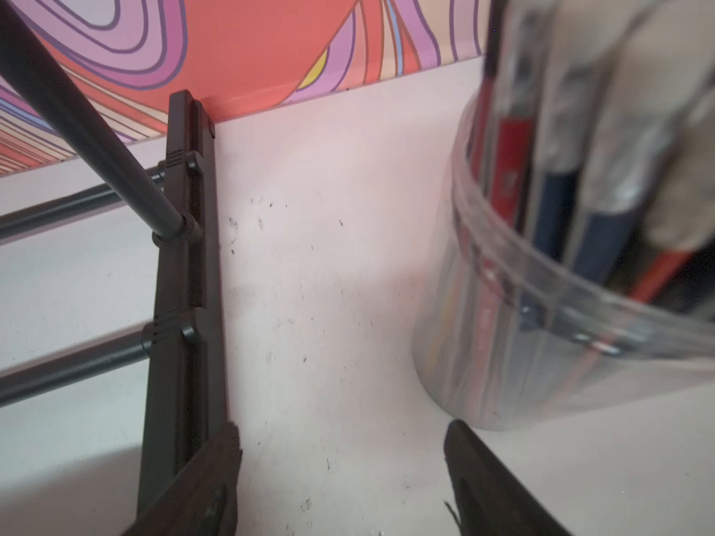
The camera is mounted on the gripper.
Tell me which of the surface at 446,417 and the surface at 293,327 sits nearer to the lens.

It's the surface at 446,417.

camera to the surface at 300,125 distance pls
Answer in cm. A rough figure will do.

Estimated at 33cm.

Work out how far the surface at 256,292 is from the camera's viewpoint. Answer in cm. A rough figure will do.

The depth is 23cm.

camera to the surface at 198,141 distance pls
Answer in cm. A rough figure will do.

29cm, roughly.

Not the pixel distance, the real one: how far is the surface at 300,125 from the surface at 187,471 in cm? A rough figure will do.

Roughly 32cm in a straight line.

Quick one: how much further out is the surface at 246,273 than the surface at 187,471 in cm? A rough figure will do.

Looks like 17cm.

